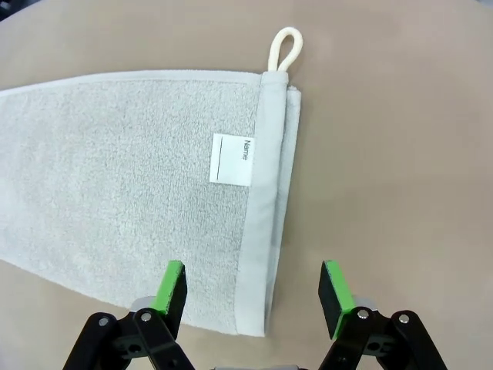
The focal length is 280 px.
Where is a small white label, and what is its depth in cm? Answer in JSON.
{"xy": [232, 157], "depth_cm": 17.9}
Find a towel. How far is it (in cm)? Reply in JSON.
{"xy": [134, 171], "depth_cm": 18.8}
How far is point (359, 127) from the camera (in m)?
0.167
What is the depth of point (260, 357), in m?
0.198
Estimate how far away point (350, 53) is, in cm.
16.2
